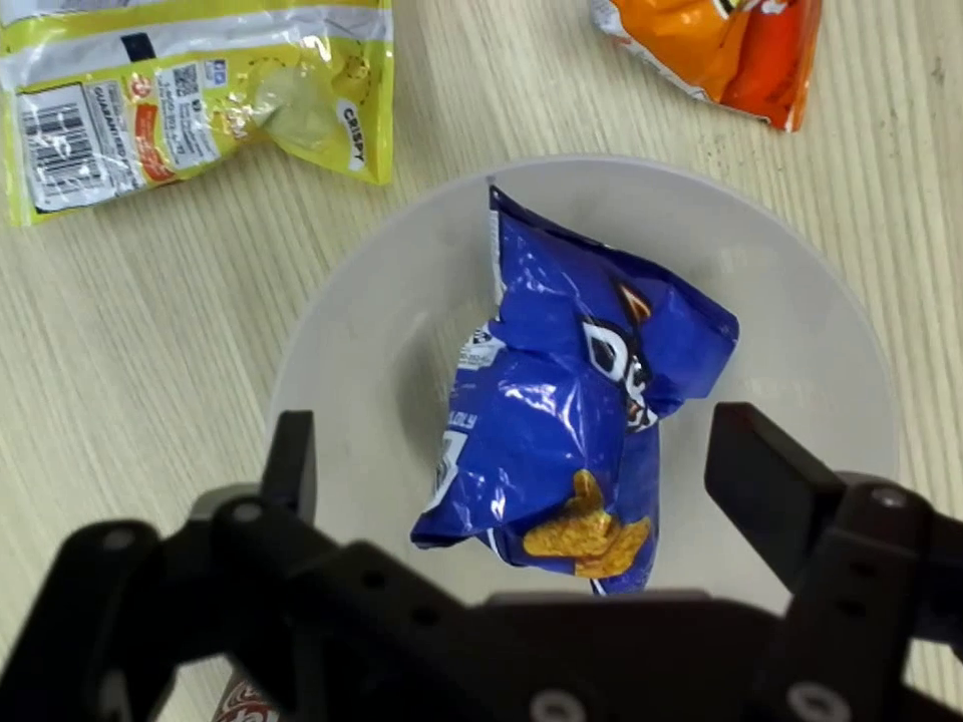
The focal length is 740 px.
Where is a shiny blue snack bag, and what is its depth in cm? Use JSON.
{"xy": [558, 402], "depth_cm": 23.2}
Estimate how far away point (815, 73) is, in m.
0.279
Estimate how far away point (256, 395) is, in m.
0.331
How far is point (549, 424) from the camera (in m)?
0.233
